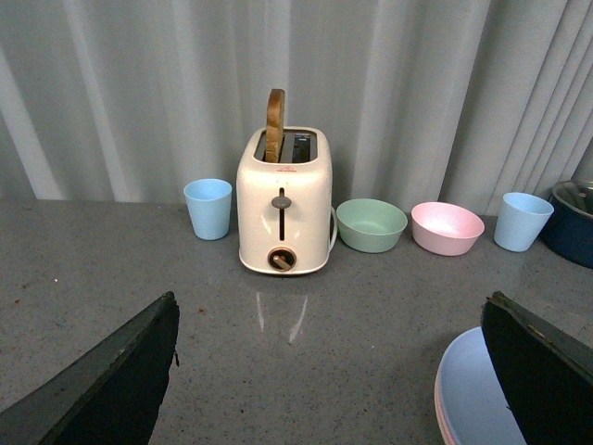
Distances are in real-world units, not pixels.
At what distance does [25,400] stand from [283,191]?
0.41 metres

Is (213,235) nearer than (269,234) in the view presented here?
No

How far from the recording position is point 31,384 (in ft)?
1.26

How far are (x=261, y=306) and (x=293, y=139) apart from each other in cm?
27.5

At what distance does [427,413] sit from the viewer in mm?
369

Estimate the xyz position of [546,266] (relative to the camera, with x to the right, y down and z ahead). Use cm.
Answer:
(40.5, 6.2, 59.3)

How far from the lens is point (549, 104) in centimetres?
60.3

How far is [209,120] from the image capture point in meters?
0.64

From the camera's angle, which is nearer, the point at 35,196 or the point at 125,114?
the point at 125,114

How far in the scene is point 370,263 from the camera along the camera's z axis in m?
0.59

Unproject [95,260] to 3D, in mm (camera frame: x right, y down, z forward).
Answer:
(-311, 51, 570)

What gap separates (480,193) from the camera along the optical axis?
0.71 metres

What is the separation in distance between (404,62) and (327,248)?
1.108 ft

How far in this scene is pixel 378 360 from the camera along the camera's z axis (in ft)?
1.40

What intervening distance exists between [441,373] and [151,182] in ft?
2.02

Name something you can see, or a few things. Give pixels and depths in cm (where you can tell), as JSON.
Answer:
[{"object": "pink plate", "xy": [437, 409], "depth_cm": 33.5}, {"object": "light blue plate", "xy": [473, 389]}]

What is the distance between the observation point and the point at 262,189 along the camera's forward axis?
46.4 cm

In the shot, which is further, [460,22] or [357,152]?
[357,152]
